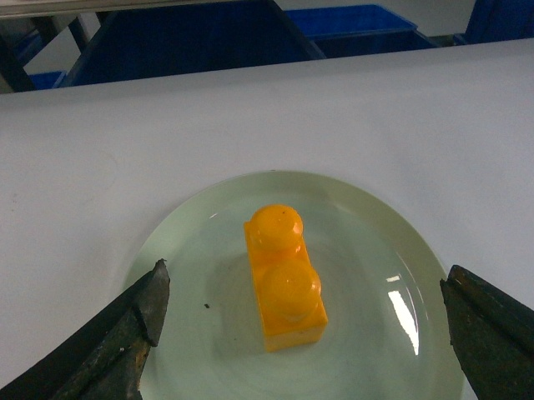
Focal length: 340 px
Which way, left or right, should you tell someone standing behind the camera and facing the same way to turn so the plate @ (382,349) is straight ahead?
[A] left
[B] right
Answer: [B] right
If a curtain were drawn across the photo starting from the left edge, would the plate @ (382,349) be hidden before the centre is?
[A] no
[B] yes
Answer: [A] no
